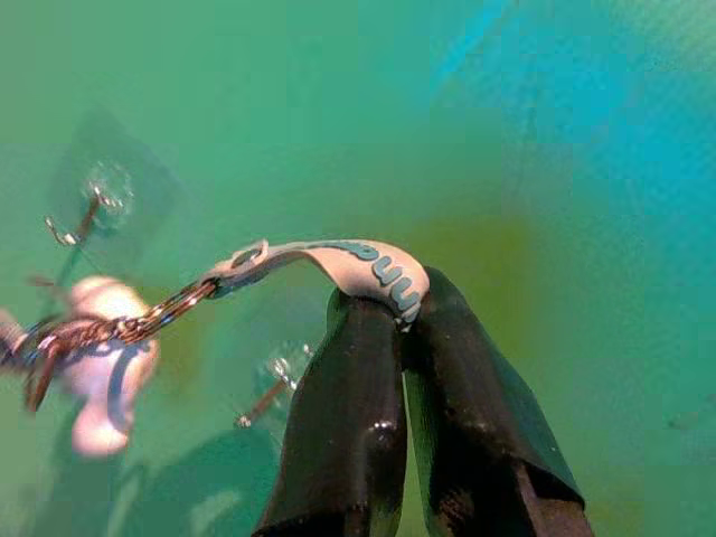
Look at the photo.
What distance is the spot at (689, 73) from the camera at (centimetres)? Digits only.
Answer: 10.7
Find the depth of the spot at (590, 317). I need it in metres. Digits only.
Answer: 0.118
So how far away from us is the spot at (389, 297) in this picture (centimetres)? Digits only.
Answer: 7.8
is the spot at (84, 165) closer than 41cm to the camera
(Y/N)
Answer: Y
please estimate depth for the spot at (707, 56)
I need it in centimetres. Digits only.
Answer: 10.6
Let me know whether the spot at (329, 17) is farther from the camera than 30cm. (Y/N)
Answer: N
